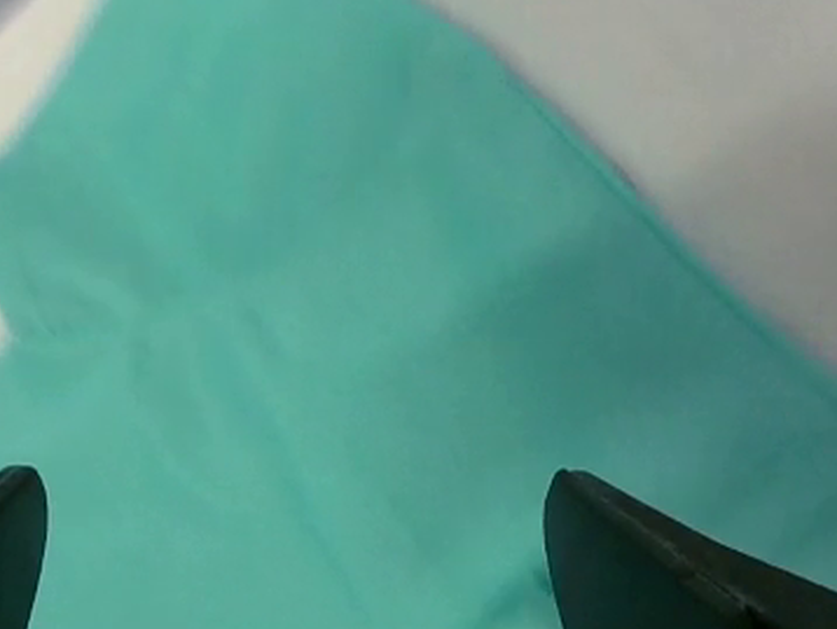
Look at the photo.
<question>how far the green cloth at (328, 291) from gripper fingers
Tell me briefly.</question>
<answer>Estimated at 5.4 inches.</answer>
